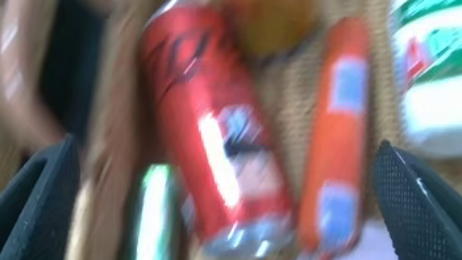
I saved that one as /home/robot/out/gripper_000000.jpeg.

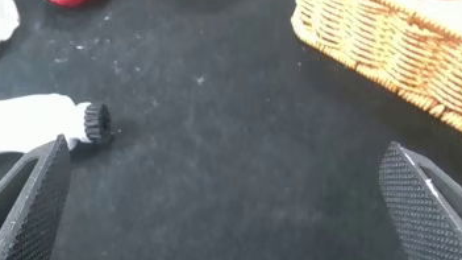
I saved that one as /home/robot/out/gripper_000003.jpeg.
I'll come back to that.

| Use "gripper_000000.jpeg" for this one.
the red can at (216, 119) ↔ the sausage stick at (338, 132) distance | 6.5 centimeters |
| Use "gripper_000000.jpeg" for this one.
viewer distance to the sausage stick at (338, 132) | 23.2 centimeters |
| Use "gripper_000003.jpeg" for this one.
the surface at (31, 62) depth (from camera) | 35.7 centimeters |
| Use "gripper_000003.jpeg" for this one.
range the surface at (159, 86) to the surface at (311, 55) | 11.2 centimeters |
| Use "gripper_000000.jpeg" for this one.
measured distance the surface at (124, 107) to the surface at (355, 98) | 13.1 centimeters |
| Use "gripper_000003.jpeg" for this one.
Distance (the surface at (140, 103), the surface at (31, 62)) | 11.8 centimeters |
